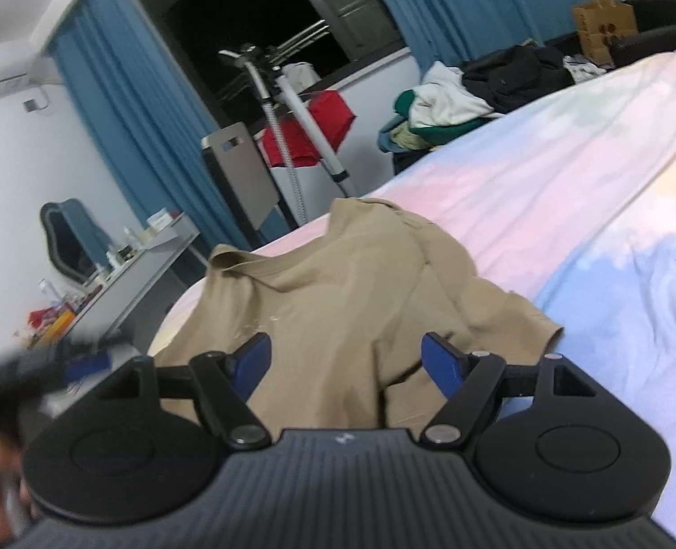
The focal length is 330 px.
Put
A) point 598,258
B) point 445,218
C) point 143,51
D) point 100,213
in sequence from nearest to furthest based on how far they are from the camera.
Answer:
point 598,258, point 445,218, point 143,51, point 100,213

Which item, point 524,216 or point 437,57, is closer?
point 524,216

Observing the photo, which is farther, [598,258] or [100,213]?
[100,213]

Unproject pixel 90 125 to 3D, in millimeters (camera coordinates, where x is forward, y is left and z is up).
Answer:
(1517, 1592, 922)

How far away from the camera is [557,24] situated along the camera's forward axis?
3.200 feet

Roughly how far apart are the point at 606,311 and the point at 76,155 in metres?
2.301

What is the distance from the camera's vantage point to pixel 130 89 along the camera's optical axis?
142.4 centimetres

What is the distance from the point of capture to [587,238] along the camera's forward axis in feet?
0.701

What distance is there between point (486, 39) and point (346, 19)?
703 mm

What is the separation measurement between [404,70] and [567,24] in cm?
91.4

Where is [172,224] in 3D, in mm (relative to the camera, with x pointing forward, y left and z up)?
(1603, 886, 258)

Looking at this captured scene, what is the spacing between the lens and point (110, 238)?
157.9cm

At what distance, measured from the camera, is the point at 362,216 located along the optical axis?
0.406m

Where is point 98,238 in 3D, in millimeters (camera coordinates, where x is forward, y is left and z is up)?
(1480, 1324, 185)

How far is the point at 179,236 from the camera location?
1639 mm

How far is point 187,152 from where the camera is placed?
1.613 metres

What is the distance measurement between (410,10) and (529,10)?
59.2 centimetres

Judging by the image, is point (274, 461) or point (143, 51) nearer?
point (274, 461)

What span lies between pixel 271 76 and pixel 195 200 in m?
1.031

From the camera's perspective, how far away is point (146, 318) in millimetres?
1659

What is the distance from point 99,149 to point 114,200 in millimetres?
368

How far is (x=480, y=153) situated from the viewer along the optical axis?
1.348 ft

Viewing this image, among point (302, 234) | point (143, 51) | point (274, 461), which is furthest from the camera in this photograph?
point (143, 51)
